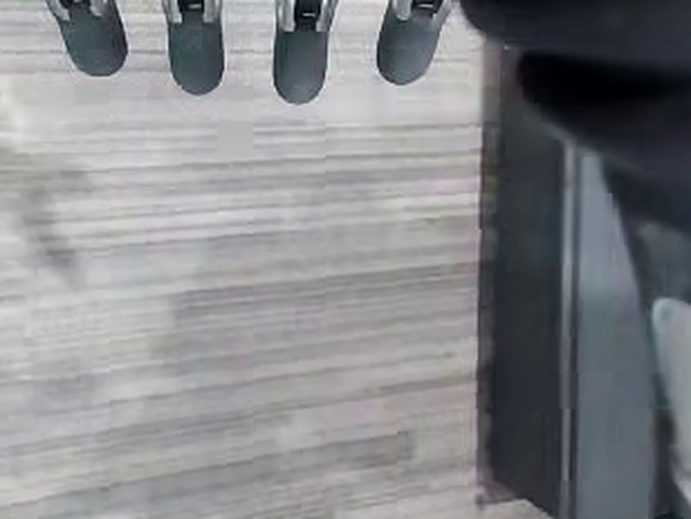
How far are the spot at (x=205, y=111) and the spot at (x=142, y=86) from each other?
1. 23 mm 2. 60 mm 3. 37 mm

2

does the camera sit more than 200 mm from the spot at (x=550, y=111)
1. Yes 2. No

2

Of the spot at (x=59, y=192) and the spot at (x=649, y=187), which lies nearer to the camera?
1. the spot at (x=59, y=192) 2. the spot at (x=649, y=187)

2

1500 mm: is the spot at (x=205, y=111) farther than that from the camera?
1. No 2. Yes

1

Please report the distance between the lens and the spot at (x=523, y=490).
1. 732 mm 2. 335 mm 3. 1081 mm 4. 495 mm

1

